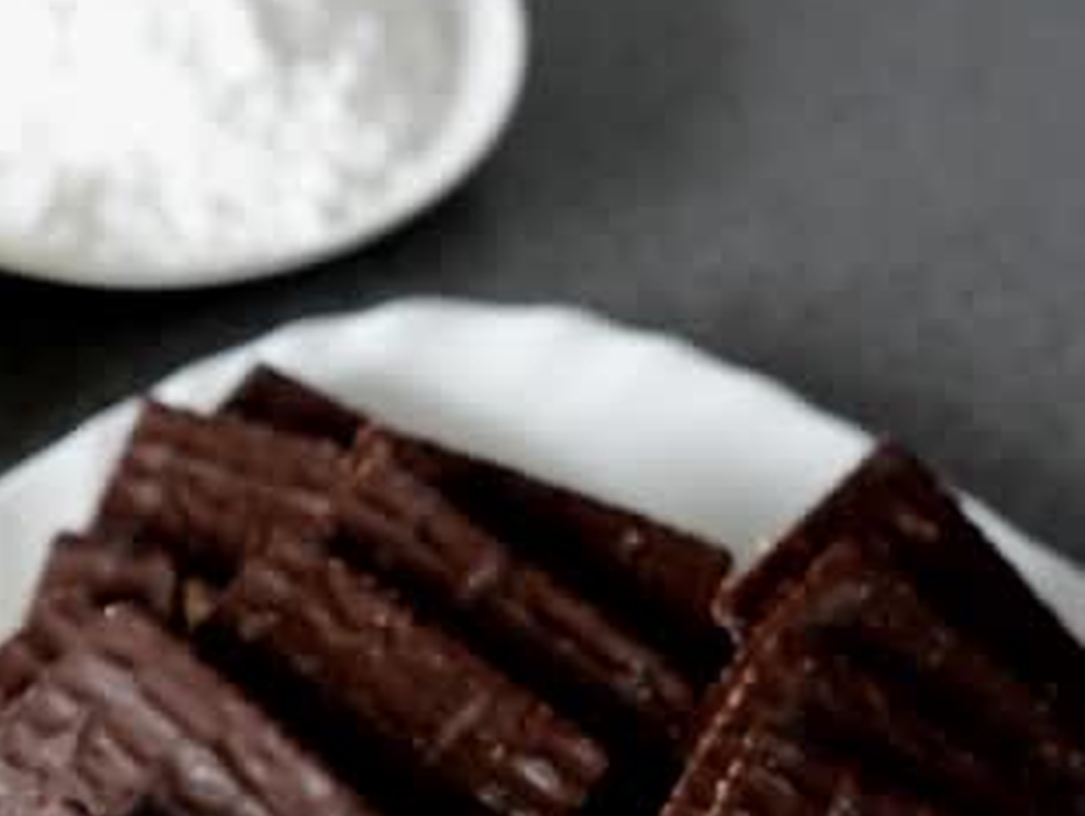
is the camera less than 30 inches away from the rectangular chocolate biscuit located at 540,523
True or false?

True.

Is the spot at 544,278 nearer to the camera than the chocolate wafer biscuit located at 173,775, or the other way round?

The chocolate wafer biscuit located at 173,775.

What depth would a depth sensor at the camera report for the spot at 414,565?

15.9 inches.

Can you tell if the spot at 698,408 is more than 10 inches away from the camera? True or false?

True.

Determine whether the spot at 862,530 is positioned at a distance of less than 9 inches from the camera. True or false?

False.

